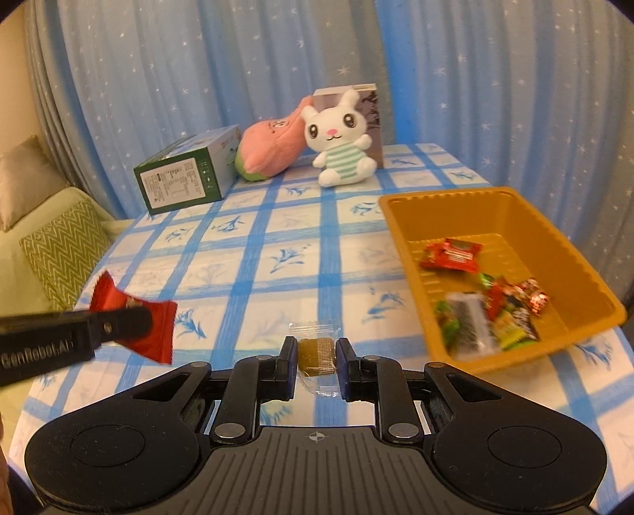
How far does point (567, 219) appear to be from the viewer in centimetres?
74.3

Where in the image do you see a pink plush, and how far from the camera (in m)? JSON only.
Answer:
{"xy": [274, 149], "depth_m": 0.606}

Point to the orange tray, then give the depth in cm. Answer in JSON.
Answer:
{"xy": [400, 234], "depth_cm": 31.1}

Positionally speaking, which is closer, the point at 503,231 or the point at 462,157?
the point at 503,231

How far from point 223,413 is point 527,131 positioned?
2.961ft

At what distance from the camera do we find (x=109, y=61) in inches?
29.30

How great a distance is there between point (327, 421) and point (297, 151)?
1.902 feet

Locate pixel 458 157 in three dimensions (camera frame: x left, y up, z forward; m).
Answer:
(-0.413, 0.338, 0.744)

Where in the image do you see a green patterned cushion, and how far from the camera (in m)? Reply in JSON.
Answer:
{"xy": [63, 246], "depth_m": 0.894}

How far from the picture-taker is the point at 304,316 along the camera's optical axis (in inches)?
13.03

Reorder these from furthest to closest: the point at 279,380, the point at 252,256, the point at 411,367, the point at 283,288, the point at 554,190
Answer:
the point at 554,190 → the point at 252,256 → the point at 283,288 → the point at 411,367 → the point at 279,380

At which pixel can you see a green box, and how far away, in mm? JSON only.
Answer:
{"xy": [182, 186], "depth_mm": 597}

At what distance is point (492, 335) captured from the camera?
239 mm

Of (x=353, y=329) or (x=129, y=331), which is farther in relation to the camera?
(x=353, y=329)

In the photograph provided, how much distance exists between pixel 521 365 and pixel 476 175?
46.0 centimetres

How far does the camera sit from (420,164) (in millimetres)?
623

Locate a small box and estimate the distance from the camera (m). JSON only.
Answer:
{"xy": [373, 115], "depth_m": 0.550}

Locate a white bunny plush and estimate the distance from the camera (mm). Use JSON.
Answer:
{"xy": [343, 149], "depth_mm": 527}

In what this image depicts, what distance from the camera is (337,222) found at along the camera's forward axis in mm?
467

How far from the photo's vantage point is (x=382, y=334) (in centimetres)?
29.4

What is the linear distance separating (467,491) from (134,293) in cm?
49.0

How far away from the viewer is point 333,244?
1.397ft

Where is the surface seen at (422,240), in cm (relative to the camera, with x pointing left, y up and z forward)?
(-15.0, 4.8, 39.8)
